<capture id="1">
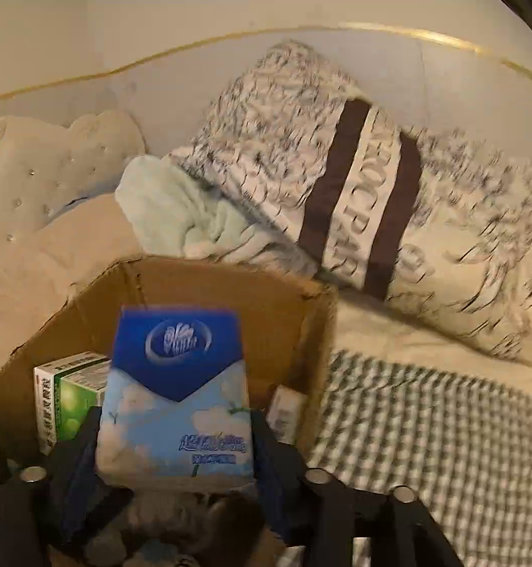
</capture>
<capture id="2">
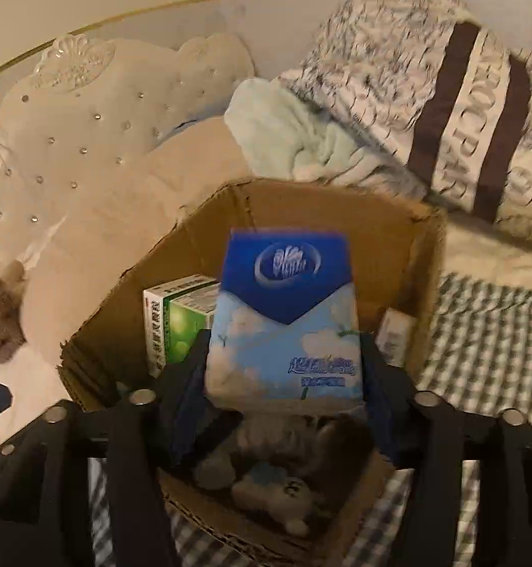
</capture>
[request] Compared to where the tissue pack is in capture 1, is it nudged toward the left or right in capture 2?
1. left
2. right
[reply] 2
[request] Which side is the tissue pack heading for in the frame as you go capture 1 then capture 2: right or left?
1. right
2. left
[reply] 1
